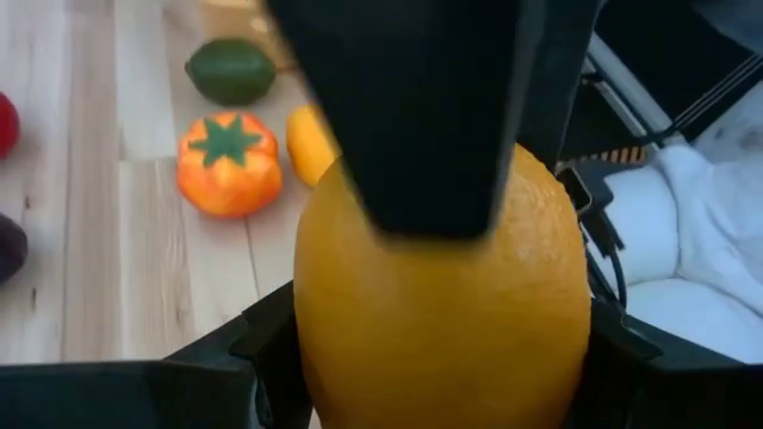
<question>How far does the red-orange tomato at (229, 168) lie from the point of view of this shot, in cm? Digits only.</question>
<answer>26.3</answer>
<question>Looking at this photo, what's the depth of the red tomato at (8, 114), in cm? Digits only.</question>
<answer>27.6</answer>
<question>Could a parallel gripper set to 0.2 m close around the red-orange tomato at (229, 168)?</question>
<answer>yes</answer>
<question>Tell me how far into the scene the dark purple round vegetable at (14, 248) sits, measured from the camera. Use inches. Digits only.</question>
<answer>9.4</answer>
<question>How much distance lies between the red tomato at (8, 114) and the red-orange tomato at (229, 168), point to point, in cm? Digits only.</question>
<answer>17.0</answer>
